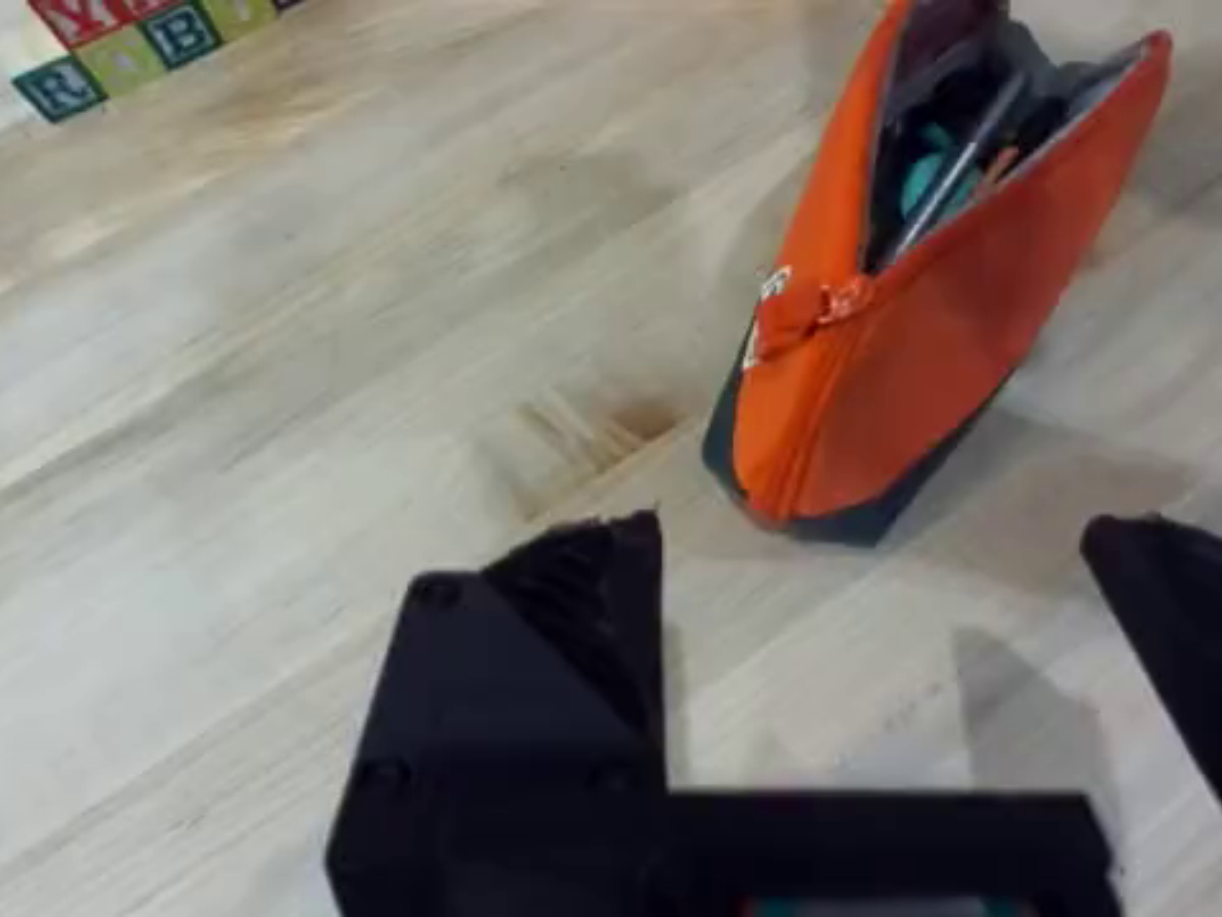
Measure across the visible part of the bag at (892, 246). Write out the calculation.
Real size ≈ 10.3 cm
Opposite edges: (798, 203), (1048, 317)
Size in the image = √((1048 - 798)² + (317 - 203)²) = 275 px
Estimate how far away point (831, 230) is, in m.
0.295
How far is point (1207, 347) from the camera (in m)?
0.377
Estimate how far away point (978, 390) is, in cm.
33.7
